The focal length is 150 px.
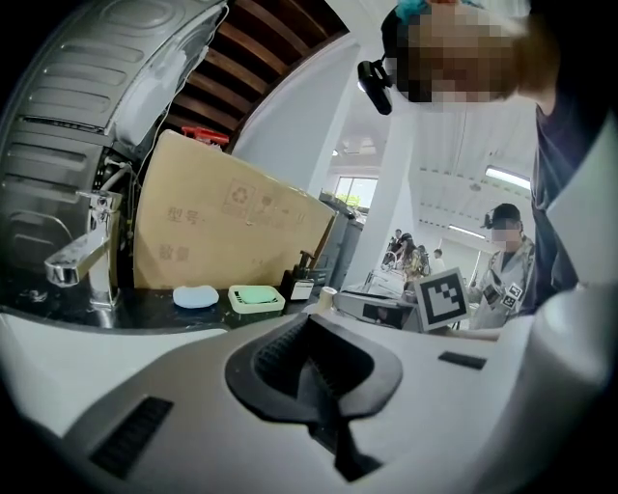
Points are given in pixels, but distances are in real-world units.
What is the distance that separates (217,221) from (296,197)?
0.198 m

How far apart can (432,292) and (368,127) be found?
2.718m

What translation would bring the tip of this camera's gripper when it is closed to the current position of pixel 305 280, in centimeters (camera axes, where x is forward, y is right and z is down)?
(28.5, -1.5, 4.5)

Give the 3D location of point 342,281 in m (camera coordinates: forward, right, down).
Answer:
(1.631, 0.395, 0.422)

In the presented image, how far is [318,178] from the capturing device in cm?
72.6

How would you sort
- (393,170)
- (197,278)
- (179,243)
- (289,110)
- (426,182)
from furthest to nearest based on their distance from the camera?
(426,182), (393,170), (289,110), (197,278), (179,243)

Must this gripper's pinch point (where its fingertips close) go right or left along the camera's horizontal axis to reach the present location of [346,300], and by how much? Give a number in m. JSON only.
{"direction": "right", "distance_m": 0.052}

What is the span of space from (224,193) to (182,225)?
0.098 metres

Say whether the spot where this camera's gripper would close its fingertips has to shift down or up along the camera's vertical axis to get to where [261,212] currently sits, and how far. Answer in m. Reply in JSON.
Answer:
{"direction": "up", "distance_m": 0.126}

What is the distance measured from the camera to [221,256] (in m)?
0.293

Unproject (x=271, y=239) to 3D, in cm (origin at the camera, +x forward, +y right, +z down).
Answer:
(37.0, -9.3, -1.3)

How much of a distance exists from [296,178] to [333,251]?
69.9 cm

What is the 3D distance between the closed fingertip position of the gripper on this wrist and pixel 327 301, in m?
0.156

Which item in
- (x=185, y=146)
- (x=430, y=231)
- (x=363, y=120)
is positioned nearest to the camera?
(x=185, y=146)

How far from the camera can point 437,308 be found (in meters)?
0.133

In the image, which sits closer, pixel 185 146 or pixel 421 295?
pixel 421 295

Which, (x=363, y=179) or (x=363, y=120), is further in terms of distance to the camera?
(x=363, y=179)

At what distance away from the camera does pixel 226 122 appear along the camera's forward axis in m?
1.264

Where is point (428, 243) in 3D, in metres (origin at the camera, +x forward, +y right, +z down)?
(4.470, 4.410, -0.044)

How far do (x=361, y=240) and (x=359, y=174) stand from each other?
2.331 m

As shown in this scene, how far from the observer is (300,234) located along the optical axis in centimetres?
44.1

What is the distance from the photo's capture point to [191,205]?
8.46 inches

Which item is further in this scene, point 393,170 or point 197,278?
point 393,170

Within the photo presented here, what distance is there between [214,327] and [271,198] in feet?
0.943

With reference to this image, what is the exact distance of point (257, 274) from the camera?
1.257ft

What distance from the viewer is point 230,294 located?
0.962 feet

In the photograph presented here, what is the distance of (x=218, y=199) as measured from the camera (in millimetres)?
243
